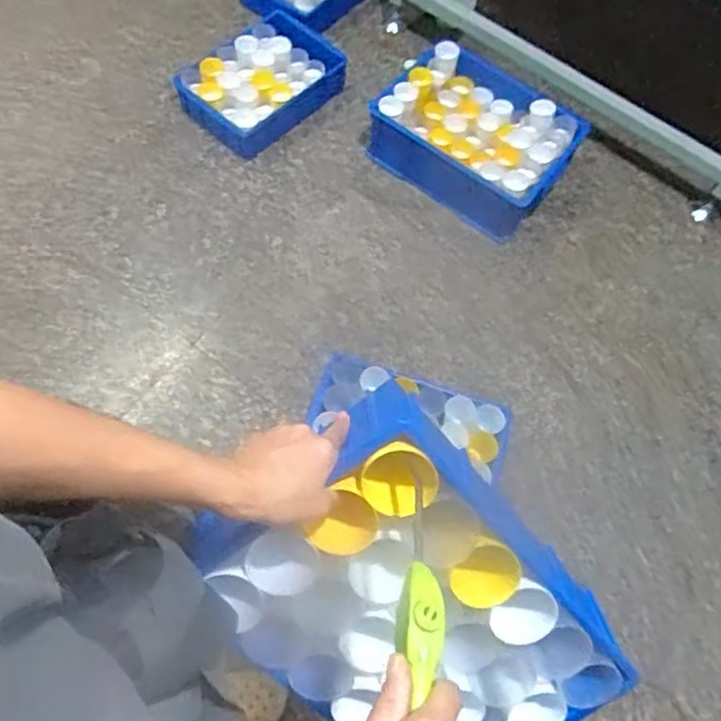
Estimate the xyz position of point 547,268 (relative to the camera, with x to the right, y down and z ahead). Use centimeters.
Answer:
(45.5, -22.5, 154.7)

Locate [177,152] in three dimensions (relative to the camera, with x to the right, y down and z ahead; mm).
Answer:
(-459, -521, 1596)

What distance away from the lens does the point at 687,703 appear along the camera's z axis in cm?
118.9

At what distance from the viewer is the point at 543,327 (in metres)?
1.493

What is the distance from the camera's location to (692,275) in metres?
1.559

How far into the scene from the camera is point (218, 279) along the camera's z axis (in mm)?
1474

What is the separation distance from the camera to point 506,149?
150.2cm

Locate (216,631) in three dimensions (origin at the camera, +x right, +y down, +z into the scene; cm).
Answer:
(-10.6, 19.9, 46.9)

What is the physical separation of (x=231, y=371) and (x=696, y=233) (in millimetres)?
1198

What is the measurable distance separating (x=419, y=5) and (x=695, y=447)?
53.19 inches

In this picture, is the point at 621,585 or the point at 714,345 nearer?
the point at 621,585

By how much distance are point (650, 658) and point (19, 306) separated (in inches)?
58.42

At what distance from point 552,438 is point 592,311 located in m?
0.345

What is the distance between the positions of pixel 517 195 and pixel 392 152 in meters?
0.340

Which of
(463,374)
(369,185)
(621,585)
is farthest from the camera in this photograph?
(369,185)

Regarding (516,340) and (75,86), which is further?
(75,86)

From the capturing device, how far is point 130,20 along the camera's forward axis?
1.768 metres

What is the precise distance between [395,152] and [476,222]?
0.894 feet

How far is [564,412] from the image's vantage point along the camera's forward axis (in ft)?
4.653

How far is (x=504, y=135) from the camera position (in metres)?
1.572

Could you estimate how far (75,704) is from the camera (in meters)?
0.266

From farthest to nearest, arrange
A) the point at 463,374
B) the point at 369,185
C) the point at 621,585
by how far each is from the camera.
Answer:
the point at 369,185
the point at 463,374
the point at 621,585
